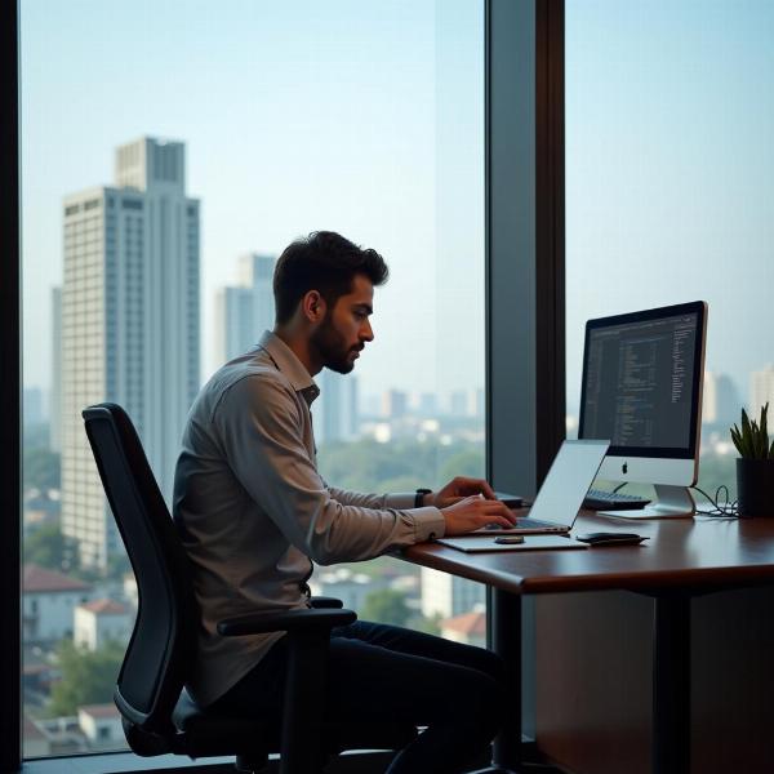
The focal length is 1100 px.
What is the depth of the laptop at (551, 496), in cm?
234.2
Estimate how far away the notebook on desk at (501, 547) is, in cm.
202.0
